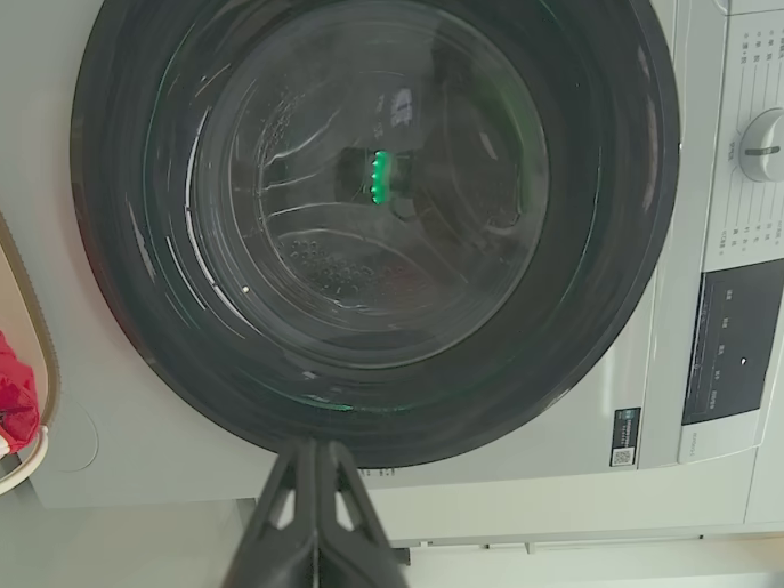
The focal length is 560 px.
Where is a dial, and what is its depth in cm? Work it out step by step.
Pixel: (776, 147)
Edge pixels: (779, 109), (779, 182)
Size in the image = 182 - 109 = 73 px
Physical size ≈ 4.8 cm
Depth = focal length · physical size / size in the image = 560 · 4.8 / 73 = 36.8 cm
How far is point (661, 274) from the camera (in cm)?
41.9
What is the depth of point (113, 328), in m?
0.515
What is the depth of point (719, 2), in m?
0.337
